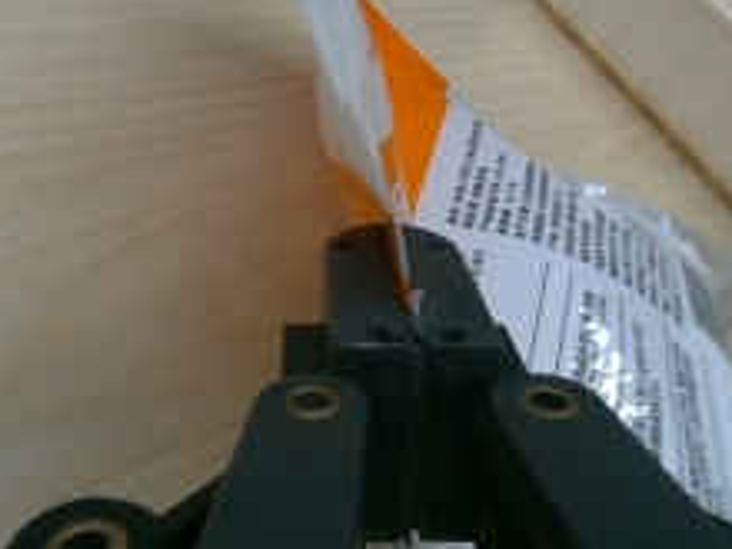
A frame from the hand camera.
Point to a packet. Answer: (553,287)
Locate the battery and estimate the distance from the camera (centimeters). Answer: I don't see a battery.
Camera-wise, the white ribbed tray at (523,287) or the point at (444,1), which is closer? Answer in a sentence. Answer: I can't find the white ribbed tray in this picture.
